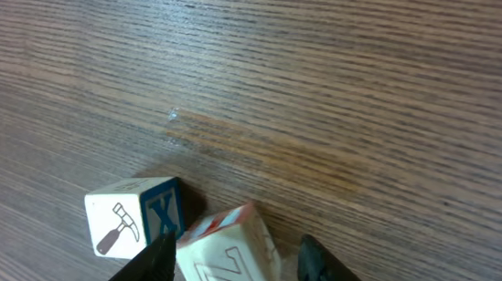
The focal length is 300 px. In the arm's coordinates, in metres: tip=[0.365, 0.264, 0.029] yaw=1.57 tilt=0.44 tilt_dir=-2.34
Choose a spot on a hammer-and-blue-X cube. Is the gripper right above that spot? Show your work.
Hammer-and-blue-X cube: pixel (133, 208)
Spot straight below the gripper: (250, 227)
Error right in the image ≈ -0.048 m
Error up in the image ≈ 0.004 m
Image right, in the arm's axes = (cos(yaw), sin(yaw)) = (cos(1.57), sin(1.57)) = (0.001, 1.000)
Image up, in the arm's axes = (-sin(yaw), cos(yaw)) = (-1.000, 0.001)
Move = error right * image right + error up * image up = -0.048 * (0.001, 1.000) + 0.004 * (-1.000, 0.001) = (-0.004, -0.048) m
Target = tip + move = (0.365, 0.264) + (-0.004, -0.048) = (0.361, 0.216) m
Length of the move = sqrt((-0.004)^2 + (-0.048)^2) = 0.048 m
Lined up (within 0.02 m)? 0.048 >= 0.02, so no
